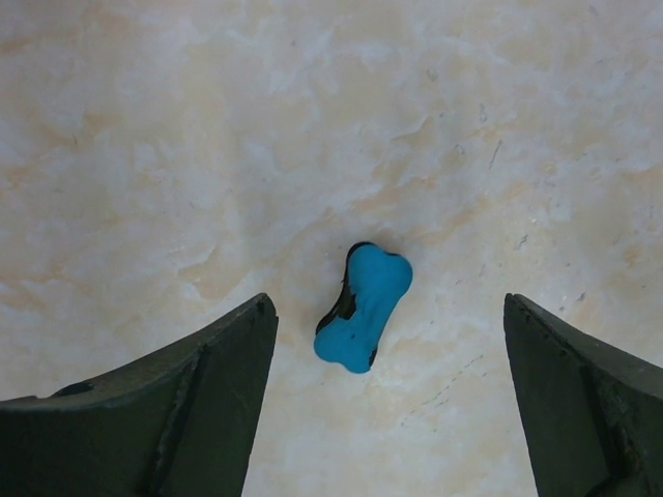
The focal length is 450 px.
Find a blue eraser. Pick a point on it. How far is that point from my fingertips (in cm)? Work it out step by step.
Where the fingertips would meet: at (389, 306), depth ≈ 14.9 cm
Blue eraser: at (377, 279), depth ≈ 25.2 cm
Ahead = object depth − fingertip depth = 25.2 − 14.9 = 10.3 cm
Right of the fingertips ≈ -0.7 cm
Down from the fingertips ≈ -0.2 cm
Distance = √(ahead² + right² + down²) = √(10.3² + (-0.7)² + (-0.2)²) = 10.3 cm
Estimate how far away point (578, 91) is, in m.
0.272
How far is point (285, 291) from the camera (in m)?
0.273
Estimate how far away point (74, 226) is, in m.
0.262
